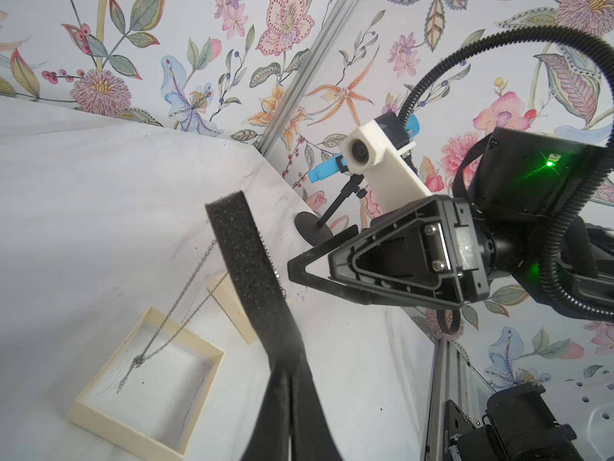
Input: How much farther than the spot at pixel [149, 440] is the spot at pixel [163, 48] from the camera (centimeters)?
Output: Just about 27.6 cm.
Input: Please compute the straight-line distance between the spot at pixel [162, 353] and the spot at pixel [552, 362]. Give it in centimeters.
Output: approx 76.5 cm
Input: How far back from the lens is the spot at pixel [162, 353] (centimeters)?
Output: Around 24.6 cm.
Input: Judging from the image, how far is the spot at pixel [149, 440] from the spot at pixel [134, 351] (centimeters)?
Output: Straight line: 8.1 cm.
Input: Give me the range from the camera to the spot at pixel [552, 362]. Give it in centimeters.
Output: It's 59.3 cm away.
